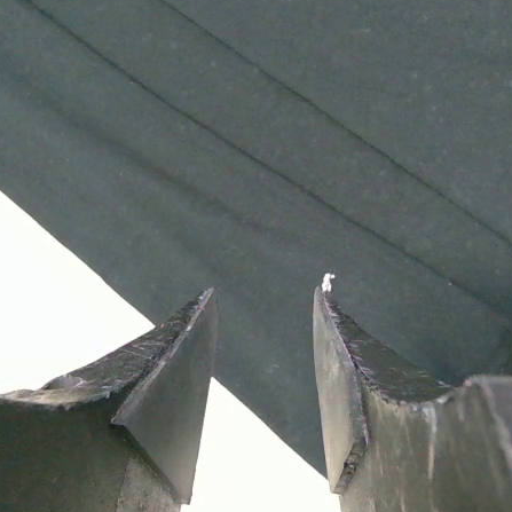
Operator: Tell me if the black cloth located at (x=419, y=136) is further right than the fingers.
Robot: yes
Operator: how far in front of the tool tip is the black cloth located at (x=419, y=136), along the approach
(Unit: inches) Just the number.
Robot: 4.1
